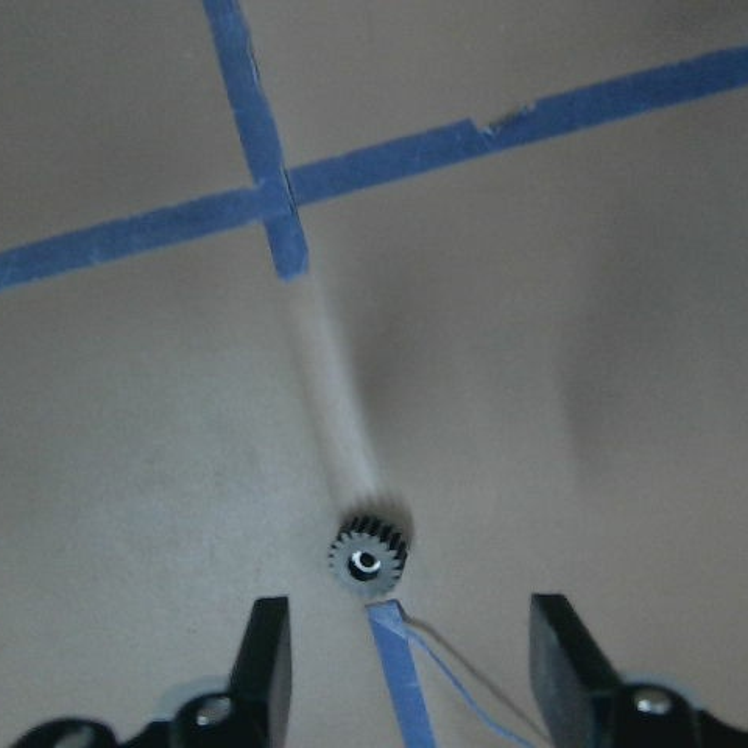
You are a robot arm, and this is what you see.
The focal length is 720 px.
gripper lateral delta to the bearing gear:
0.8 centimetres left
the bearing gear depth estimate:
21.7 centimetres
